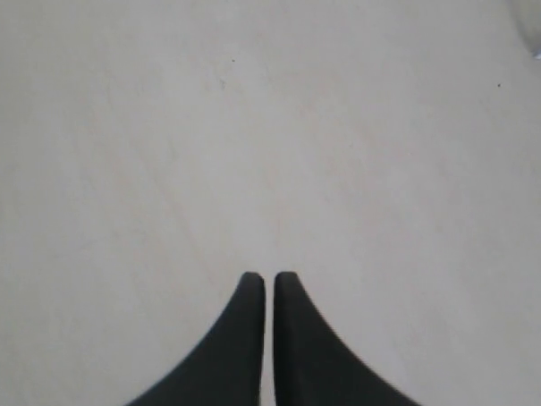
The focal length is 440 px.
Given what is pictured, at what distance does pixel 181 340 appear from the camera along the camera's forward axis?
352mm

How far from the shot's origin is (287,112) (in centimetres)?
38.2

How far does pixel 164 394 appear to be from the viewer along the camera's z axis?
0.214 ft

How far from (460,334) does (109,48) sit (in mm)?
381

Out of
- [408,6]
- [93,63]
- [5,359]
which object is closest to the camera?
[5,359]

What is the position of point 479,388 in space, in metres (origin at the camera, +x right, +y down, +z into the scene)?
(0.174, 0.154, 0.375)

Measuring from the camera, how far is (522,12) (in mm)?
420

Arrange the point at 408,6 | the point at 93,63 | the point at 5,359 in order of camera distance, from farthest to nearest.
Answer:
the point at 408,6 → the point at 93,63 → the point at 5,359

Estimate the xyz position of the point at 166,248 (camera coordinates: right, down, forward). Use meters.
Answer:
(-0.084, 0.036, 0.358)

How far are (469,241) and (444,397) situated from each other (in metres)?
0.131

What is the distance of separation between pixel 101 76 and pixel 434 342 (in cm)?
35.5

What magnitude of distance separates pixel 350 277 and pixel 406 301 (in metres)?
0.051

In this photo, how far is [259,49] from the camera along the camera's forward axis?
38.6 cm

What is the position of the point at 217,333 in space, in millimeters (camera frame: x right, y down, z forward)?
(-10, 25, 86)

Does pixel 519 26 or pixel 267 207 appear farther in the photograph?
pixel 519 26

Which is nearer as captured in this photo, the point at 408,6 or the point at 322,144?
the point at 322,144

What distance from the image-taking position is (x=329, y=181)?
1.246ft

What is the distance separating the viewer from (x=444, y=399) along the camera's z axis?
370 mm

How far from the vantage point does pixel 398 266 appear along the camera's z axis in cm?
37.9

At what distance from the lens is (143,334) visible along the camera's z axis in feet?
1.147

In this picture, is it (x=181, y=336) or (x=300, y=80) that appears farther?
(x=300, y=80)

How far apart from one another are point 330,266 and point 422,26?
239mm

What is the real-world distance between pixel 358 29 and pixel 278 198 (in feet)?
0.569
